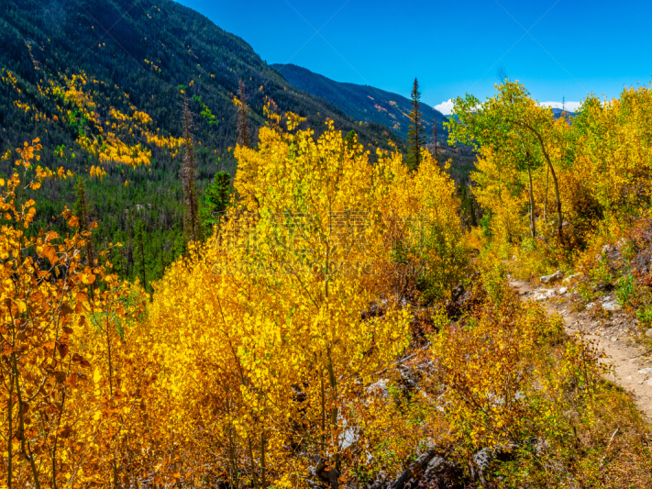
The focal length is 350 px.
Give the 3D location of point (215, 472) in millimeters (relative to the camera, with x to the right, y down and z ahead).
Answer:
(-2984, 6098, 9199)

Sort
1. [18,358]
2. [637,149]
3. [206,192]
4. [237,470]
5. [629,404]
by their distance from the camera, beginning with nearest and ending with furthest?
[18,358], [629,404], [237,470], [637,149], [206,192]

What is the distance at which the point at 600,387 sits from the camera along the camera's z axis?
7.10 meters

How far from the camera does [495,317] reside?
35.5 ft

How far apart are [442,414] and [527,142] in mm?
14070

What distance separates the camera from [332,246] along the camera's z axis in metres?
6.80

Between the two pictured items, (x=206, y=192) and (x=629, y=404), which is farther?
(x=206, y=192)

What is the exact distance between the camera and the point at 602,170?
1580 cm

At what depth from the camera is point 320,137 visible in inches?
276

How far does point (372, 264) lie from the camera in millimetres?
12781

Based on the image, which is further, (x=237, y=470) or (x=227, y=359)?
(x=237, y=470)

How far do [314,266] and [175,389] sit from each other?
12.2 feet

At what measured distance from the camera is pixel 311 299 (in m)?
6.54

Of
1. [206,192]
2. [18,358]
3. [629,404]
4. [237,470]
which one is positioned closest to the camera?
[18,358]

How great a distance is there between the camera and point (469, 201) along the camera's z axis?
2417 inches

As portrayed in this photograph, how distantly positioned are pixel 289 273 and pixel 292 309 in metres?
0.72

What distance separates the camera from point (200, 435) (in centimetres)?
918

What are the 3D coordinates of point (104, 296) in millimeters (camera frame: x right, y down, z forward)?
(-2932, 689, 4495)

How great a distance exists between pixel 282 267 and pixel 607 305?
9904 mm

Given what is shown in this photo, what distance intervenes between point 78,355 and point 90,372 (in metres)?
7.27

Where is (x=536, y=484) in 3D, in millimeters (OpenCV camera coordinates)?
(3698, 4219, 6142)

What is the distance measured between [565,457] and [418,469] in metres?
2.79

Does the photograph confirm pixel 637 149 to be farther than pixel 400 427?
Yes
